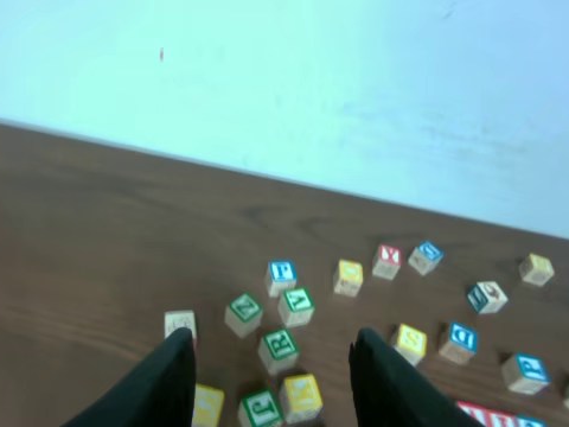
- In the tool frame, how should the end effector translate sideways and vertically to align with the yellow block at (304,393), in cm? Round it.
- 3 centimeters right / 24 centimeters down
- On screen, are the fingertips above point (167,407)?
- yes
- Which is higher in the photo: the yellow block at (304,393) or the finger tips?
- the finger tips
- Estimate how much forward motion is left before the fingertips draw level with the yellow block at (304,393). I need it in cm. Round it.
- ~18 centimeters
